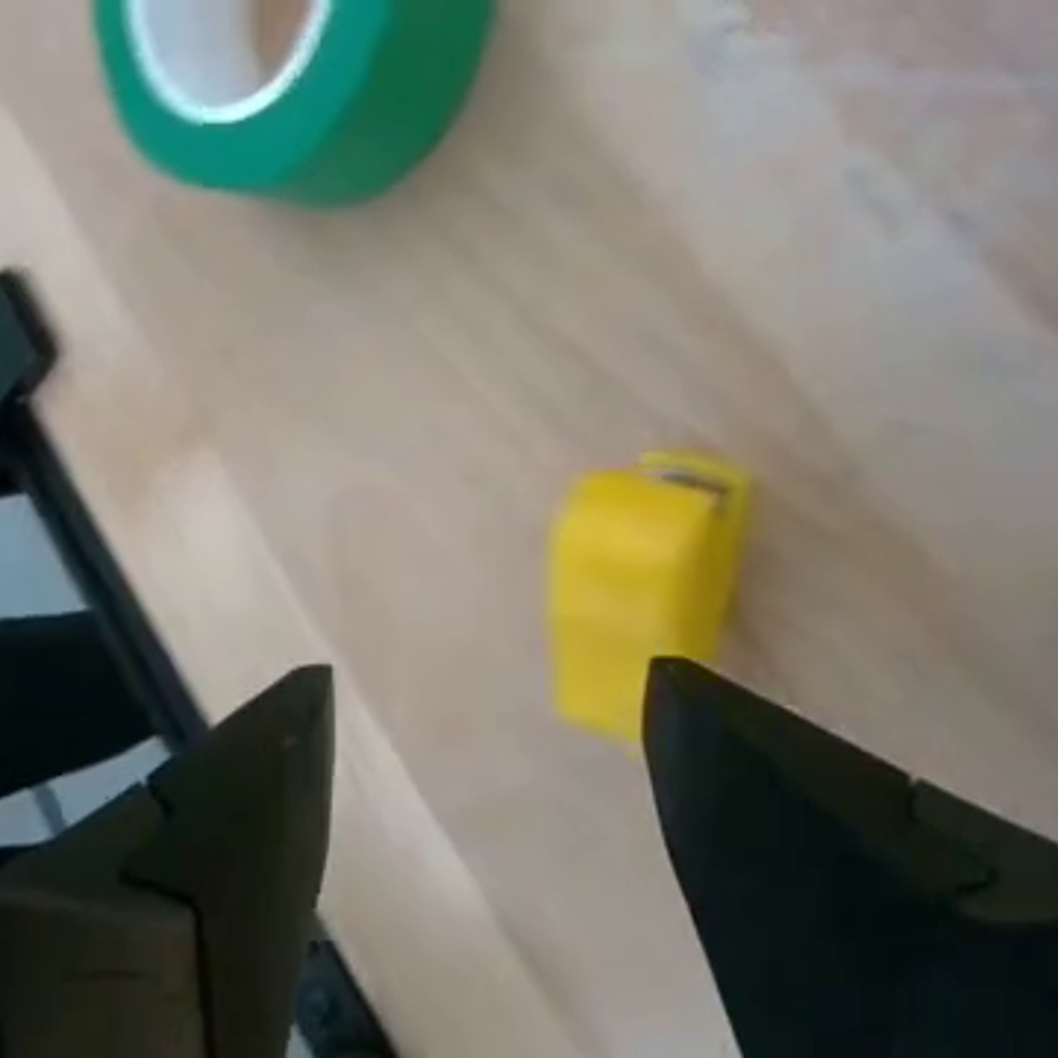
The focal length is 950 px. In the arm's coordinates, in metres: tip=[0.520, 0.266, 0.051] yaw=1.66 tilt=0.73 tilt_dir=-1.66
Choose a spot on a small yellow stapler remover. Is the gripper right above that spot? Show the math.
Small yellow stapler remover: pixel (642, 592)
Spot straight below the gripper: (581, 646)
Offset right in the image ≈ 0.008 m
Offset up in the image ≈ 0.009 m
Image right, in the arm's axes = (cos(yaw), sin(yaw)) = (cos(1.66), sin(1.66)) = (-0.089, 0.996)
Image up, in the arm's axes = (-sin(yaw), cos(yaw)) = (-0.996, -0.089)
Move = offset right * image right + offset up * image up = 0.008 * (-0.089, 0.996) + 0.009 * (-0.996, -0.089) = (-0.010, 0.007) m
Goal = tip + move = (0.520, 0.266) + (-0.010, 0.007) = (0.510, 0.273) m
Length of the move = sqrt((-0.010)^2 + 0.007^2) = 0.012 m
Lined up (within 0.02 m)? 0.012 < 0.02, so yes
